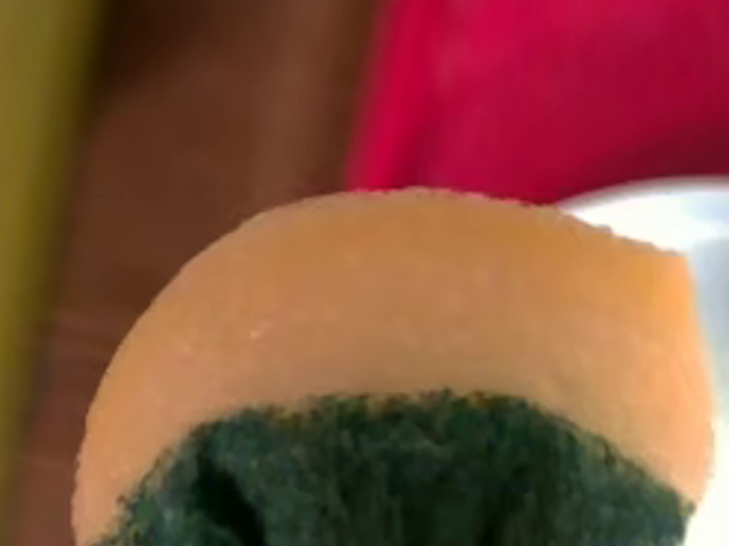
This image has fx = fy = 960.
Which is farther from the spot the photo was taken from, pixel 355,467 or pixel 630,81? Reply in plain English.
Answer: Probably pixel 630,81.
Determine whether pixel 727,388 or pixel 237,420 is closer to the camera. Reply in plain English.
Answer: I'd say pixel 237,420.
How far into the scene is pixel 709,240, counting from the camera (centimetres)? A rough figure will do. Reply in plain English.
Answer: 22 cm, roughly.
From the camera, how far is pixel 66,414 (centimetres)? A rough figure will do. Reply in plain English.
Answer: 23 cm, roughly.
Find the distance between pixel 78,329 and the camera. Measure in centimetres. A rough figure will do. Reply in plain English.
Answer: Roughly 23 cm.
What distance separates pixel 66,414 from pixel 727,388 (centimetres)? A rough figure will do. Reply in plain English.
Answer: My estimate is 16 cm.
